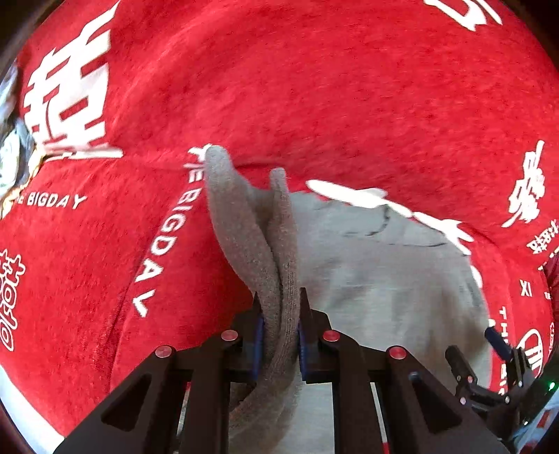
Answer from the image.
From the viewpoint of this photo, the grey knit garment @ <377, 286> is 202 mm away.
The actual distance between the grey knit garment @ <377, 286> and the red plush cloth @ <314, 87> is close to 216 mm.
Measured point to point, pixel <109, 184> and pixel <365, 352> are 362 mm apart.
